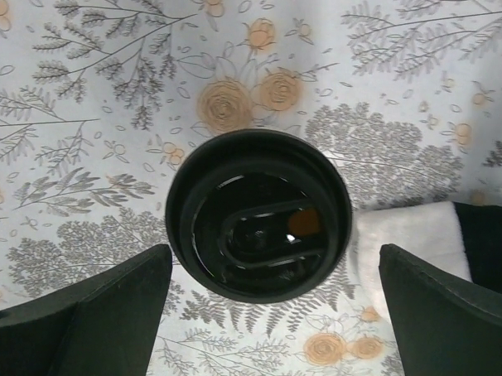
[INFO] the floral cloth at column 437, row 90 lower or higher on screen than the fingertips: Higher
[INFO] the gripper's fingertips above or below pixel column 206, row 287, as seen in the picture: Above
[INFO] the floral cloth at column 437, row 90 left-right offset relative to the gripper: Right: 5 inches
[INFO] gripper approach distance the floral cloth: 6 inches
